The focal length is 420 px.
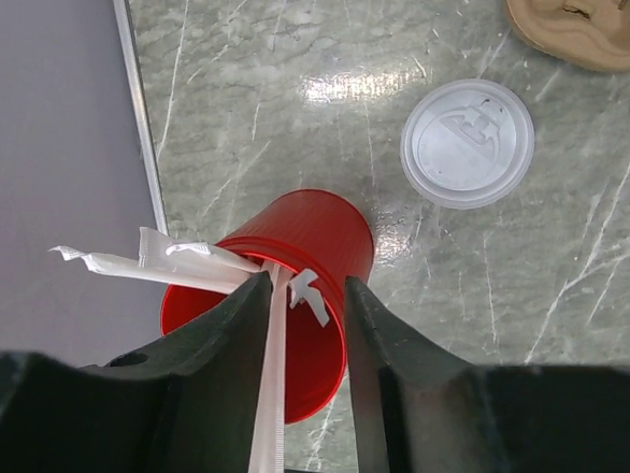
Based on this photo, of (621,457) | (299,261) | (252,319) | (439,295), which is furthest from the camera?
(439,295)

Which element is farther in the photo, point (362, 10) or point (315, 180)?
point (315, 180)

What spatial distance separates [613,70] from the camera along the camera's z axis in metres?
0.234

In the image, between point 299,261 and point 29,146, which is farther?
point 29,146

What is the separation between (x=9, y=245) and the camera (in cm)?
27.9

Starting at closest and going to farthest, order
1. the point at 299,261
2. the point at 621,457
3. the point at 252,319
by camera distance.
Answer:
the point at 621,457, the point at 252,319, the point at 299,261

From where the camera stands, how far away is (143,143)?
38.2 cm

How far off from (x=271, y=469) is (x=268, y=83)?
268 millimetres

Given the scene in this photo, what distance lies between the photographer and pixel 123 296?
387 mm

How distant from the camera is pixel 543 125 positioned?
30.0 cm

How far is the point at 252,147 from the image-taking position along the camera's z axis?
0.352m

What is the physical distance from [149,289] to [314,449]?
236mm

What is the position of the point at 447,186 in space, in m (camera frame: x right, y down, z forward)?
(0.104, -0.039, 0.326)

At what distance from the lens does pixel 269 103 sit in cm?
33.8

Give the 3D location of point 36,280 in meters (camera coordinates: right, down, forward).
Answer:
(-0.197, 0.031, 0.298)

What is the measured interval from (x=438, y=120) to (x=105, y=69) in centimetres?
28.6

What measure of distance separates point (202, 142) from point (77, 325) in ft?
0.585

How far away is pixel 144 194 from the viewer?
1.366ft

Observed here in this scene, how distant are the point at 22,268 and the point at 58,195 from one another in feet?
0.199

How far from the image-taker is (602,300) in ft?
1.077

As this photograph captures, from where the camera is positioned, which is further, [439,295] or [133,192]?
[133,192]

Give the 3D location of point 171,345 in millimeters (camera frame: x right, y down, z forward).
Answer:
(-28, 21, 83)

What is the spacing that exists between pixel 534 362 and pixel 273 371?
0.872 feet
